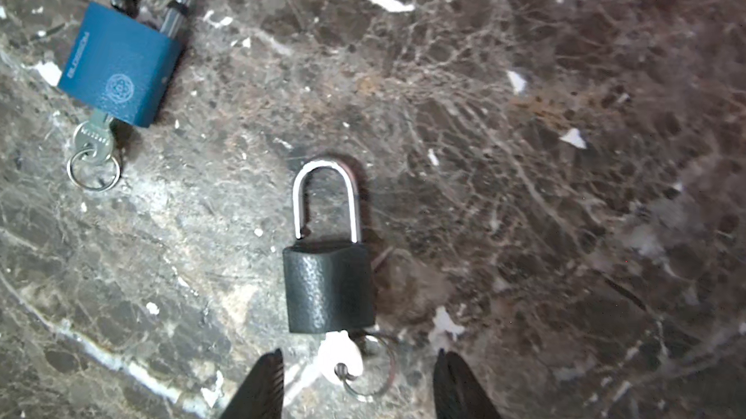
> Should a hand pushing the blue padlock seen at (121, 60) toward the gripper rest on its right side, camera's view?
no
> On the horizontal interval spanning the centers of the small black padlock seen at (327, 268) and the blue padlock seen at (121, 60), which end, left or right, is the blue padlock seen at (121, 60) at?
left
